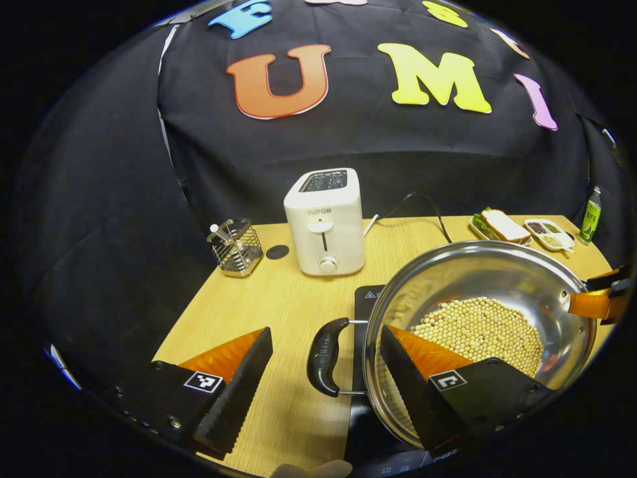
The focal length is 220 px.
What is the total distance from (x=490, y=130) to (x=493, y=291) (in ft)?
1.888

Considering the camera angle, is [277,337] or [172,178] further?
[172,178]

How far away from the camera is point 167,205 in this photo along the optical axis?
527mm

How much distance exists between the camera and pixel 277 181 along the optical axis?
56.6 centimetres

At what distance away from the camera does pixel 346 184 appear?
334 millimetres

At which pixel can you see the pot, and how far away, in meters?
(481, 332), 0.153 meters

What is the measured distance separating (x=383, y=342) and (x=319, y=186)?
28.5 centimetres

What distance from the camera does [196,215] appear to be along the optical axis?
0.635 metres

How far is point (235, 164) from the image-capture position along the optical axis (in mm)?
542

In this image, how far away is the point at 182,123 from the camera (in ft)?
1.500

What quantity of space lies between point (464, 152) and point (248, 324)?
27.44 inches

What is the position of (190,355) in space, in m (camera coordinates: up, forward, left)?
(-0.193, 0.226, 0.195)

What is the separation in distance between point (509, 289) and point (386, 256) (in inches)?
9.69

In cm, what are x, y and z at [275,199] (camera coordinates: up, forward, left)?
(12.9, 59.5, 12.4)

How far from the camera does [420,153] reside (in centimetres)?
48.5

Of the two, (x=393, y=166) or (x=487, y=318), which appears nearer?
(x=487, y=318)

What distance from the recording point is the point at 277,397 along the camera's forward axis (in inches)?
6.92

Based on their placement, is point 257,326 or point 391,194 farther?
point 391,194
